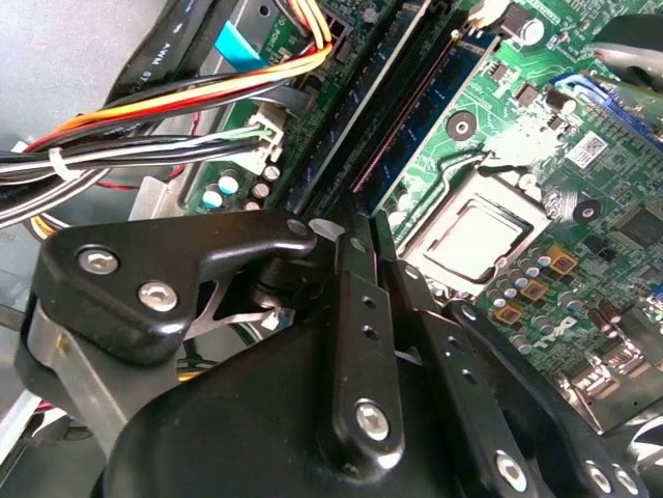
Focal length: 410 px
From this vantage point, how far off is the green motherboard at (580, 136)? 16.4 centimetres
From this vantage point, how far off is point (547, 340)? 22.8 centimetres
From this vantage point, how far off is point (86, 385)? 6.9 centimetres
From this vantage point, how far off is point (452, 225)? 18.0 centimetres
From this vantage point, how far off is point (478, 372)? 8.9 centimetres
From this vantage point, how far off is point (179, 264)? 8.4 centimetres
